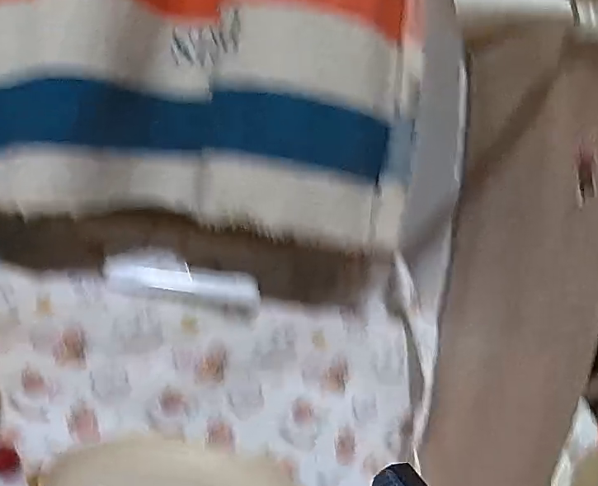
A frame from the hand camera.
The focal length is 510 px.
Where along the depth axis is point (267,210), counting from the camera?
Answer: ~41.1 centimeters
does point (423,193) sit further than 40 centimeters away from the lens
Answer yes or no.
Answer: Yes
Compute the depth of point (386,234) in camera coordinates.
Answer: ~44.7 centimeters
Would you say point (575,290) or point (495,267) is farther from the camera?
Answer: Point (495,267)
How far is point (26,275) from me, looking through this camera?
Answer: ~39.7 centimeters
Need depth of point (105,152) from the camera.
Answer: ~39.7 centimeters
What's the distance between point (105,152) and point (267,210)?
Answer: ~14.4 centimeters
